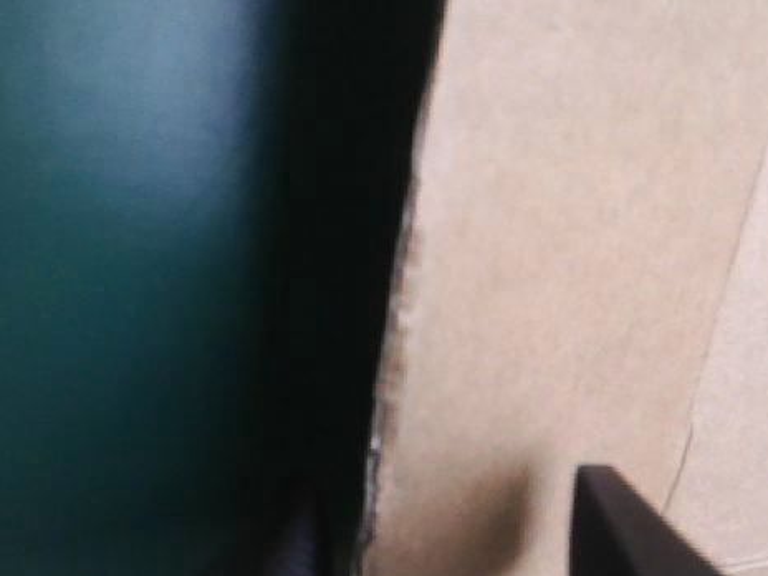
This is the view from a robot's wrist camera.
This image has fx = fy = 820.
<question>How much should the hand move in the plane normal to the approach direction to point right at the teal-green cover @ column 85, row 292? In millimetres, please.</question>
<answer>left 50 mm, then up 35 mm</answer>
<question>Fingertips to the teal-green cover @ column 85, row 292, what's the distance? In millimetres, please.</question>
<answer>about 62 mm</answer>
